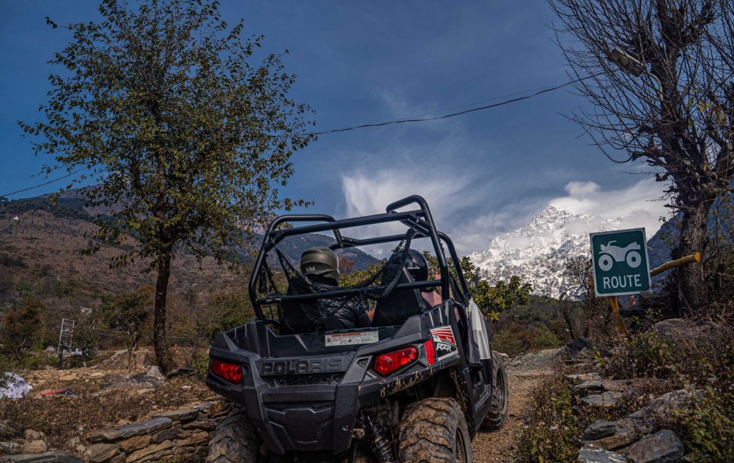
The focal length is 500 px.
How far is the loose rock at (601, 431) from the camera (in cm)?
433.6
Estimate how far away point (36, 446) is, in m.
5.39
